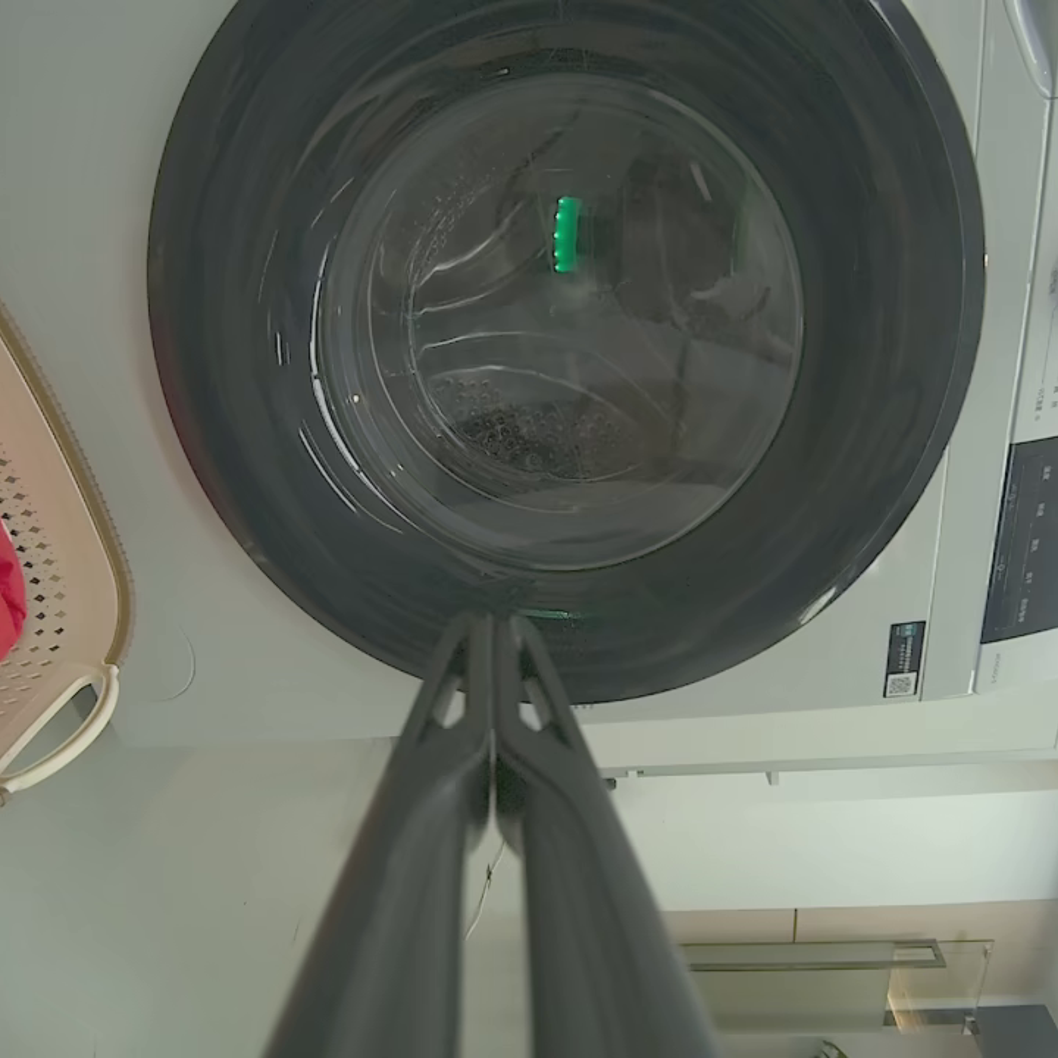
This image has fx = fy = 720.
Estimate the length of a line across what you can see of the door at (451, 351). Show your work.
Real span ≈ 44.2 cm
Edges: (156, 351), (972, 351)
Span in pixels = 972 − 156 = 816 px
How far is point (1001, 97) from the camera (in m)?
0.334
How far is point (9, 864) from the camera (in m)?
0.522
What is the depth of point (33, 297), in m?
0.442
